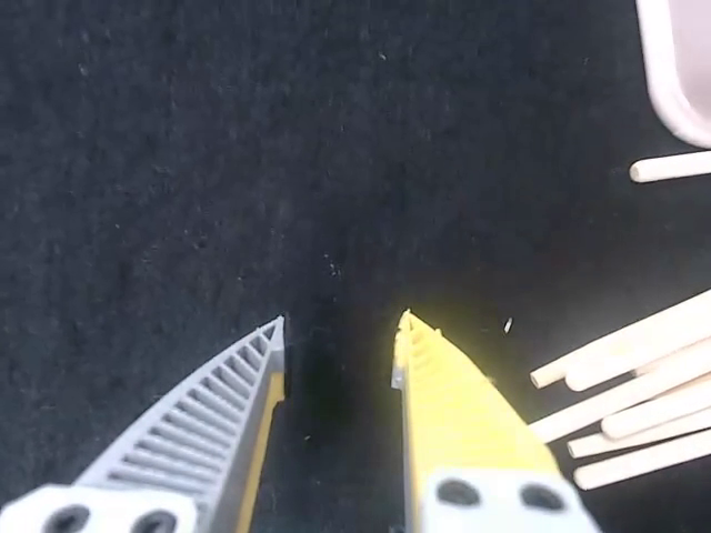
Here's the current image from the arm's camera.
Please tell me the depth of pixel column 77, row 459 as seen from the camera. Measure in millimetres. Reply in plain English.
Pixel column 77, row 459 appears at a camera distance of 132 mm.
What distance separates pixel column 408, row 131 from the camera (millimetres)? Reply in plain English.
Pixel column 408, row 131 is at a depth of 141 mm.
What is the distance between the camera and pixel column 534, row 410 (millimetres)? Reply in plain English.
The estimated depth of pixel column 534, row 410 from the camera is 137 mm.
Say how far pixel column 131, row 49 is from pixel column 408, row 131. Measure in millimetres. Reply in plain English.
The distance of pixel column 131, row 49 from pixel column 408, row 131 is about 79 mm.
